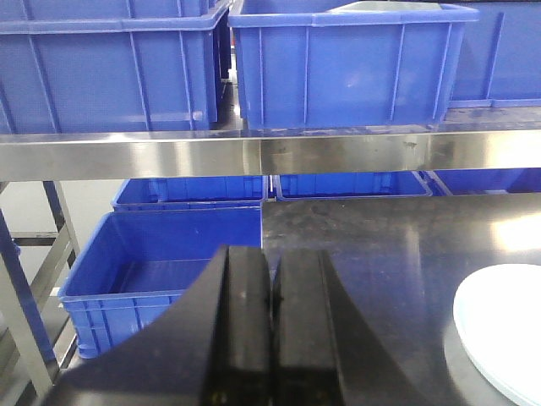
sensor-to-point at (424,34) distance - 59 centimeters
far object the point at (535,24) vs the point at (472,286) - The point at (535,24)
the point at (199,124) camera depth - 63 centimeters
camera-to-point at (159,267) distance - 117 centimeters
